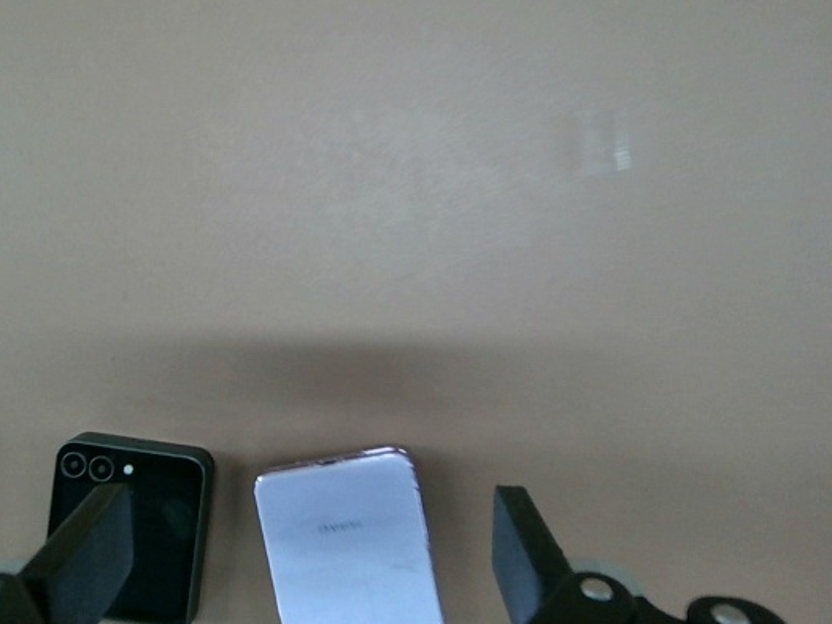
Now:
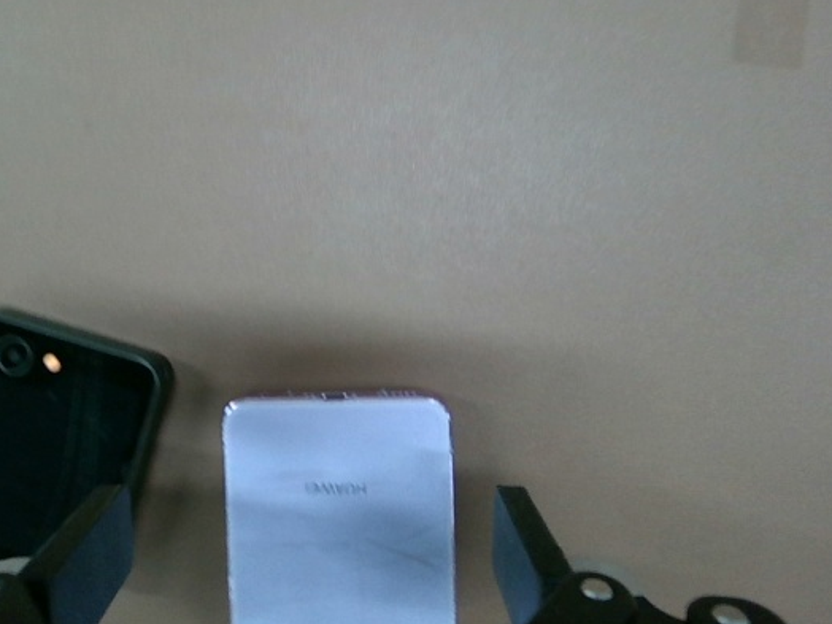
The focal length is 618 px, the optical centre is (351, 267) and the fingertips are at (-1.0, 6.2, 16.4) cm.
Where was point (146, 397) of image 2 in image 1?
[199, 482]
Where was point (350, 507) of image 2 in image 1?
[351, 538]
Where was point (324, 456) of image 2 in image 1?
[328, 505]
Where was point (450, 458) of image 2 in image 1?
[418, 492]
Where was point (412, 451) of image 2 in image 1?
[389, 493]
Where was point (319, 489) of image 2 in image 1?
[328, 529]
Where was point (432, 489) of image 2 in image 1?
[408, 517]
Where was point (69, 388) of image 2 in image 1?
[142, 483]
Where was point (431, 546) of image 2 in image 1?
[413, 557]
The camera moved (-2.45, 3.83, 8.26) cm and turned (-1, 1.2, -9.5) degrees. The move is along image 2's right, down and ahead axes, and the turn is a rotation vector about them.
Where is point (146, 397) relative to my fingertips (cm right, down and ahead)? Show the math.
In image 1: (199, 482)
Lens distortion: small
Corrected for the turn = (199, 482) rotated by (1, -1.2, 9.5) degrees = (154, 442)
Disparity in y = 442 - 397 = 45 px
Pixels from centre = 442 - 267 = 175 px
Depth = (focal length · move down - pixels from centre · move ahead) / disparity = (618 · 3.83 - 175 · 8.26) / 45 = (2366.94 - 1445.5) / 45 = 921.44 / 45 = 20.5 cm
Right of the camera = (x - centre x) · depth / focal length = (146 - 351) · 20.5 / 618 = -6.8 cm
Down from the camera = (y - centre y) · depth / focal length = (397 - 267) · 20.5 / 618 = 4.3 cm
From the fingertips = (right, down, depth) - fingertips = (-6.8, 4.3, 20.5) - (-1.0, 6.2, 16.4) = (-5.8, -1.9, 4.1) cm
Between the fingers? no
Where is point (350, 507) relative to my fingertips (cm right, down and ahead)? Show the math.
In image 1: (351, 538)
Lens distortion: small
Corrected for the turn = (351, 538) rotated by (1, -1.2, 9.5) degrees = (295, 521)
Disparity in x = 295 - 350 = -55 px
Pixels from centre = 295 - 351 = -56 px
Depth = (focal length · move right - pixels from centre · move ahead) / disparity = (618 · (-2.45) - (-56) · 8.26) / (-55) = (-1514.1 - (-462.56)) / (-55) = -1051.54 / (-55) = 19.1 cm
Right of the camera = (x - centre x) · depth / focal length = (350 - 351) · 19.1 / 618 = 0.0 cm
Down from the camera = (y - centre y) · depth / focal length = (507 - 267) · 19.1 / 618 = 7.4 cm
From the fingertips = (right, down, depth) - fingertips = (0.0, 7.4, 19.1) - (-1.0, 6.2, 16.4) = (1.0, 1.2, 2.7) cm
Between the fingers? no
